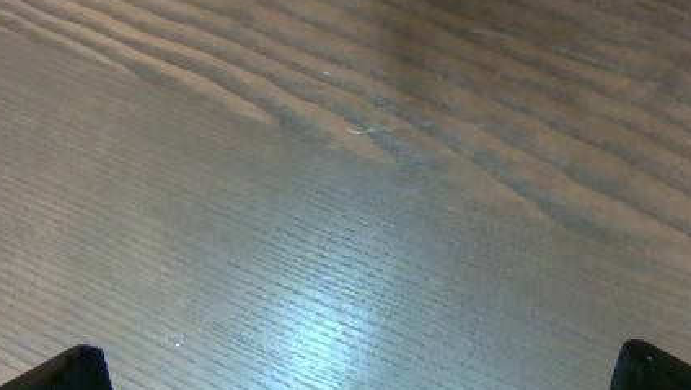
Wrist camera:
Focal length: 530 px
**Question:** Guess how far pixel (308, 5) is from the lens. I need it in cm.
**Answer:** 24

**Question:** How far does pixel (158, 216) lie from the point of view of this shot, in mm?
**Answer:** 266

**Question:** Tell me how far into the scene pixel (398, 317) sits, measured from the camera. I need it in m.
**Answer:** 0.25

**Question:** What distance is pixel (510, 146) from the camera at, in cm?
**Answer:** 23

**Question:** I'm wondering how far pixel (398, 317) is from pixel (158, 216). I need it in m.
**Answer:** 0.13

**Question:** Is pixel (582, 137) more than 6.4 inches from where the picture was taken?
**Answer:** yes

